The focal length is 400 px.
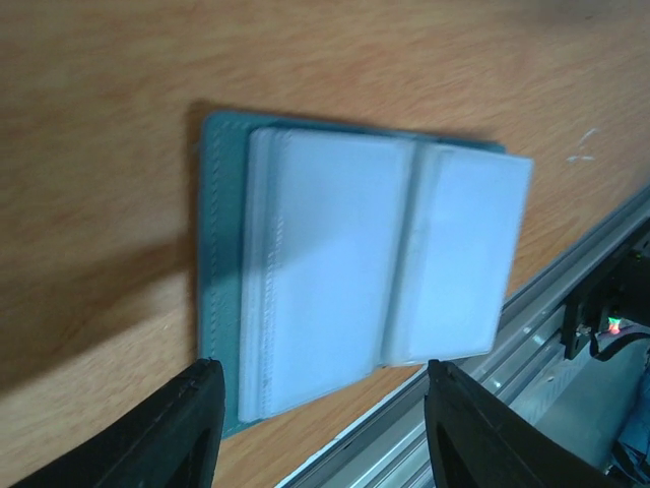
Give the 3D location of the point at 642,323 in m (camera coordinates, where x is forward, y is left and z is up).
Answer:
(0.354, -0.288, -0.074)

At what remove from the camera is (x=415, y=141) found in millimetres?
151

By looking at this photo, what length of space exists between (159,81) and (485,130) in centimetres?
15.0

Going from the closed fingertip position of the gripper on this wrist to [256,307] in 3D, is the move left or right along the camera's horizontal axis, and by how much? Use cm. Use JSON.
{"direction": "left", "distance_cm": 2.1}

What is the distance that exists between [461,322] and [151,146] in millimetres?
149

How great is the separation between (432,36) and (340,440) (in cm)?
19.4

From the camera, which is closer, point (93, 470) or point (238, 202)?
point (93, 470)

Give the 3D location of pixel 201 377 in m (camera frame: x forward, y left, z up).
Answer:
(0.086, 0.026, -0.030)

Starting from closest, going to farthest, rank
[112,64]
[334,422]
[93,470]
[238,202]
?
[93,470] → [112,64] → [238,202] → [334,422]

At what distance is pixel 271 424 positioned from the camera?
0.155m

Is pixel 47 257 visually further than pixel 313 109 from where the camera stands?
No

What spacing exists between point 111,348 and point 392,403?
0.171 m

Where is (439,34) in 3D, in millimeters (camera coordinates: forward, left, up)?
(151, -45, 79)

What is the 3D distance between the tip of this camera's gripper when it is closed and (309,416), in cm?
8.3

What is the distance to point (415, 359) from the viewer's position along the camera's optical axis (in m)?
0.177

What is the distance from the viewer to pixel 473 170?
16.2 centimetres

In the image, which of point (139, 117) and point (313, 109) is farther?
point (313, 109)

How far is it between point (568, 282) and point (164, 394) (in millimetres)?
339

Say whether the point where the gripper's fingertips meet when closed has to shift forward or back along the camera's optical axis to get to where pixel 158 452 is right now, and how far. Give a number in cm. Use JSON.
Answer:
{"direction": "back", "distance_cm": 3.0}

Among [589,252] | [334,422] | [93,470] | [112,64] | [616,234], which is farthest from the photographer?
[616,234]

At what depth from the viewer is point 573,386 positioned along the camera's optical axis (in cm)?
40.2

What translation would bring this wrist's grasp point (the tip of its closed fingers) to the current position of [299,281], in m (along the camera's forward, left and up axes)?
(0.032, 0.008, 0.021)

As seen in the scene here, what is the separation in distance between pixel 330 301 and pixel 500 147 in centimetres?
12.5

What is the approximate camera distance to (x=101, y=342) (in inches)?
4.14

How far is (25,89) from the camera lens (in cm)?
8.1

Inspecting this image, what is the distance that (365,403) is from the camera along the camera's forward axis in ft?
0.625

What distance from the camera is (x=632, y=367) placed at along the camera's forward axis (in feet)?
1.908
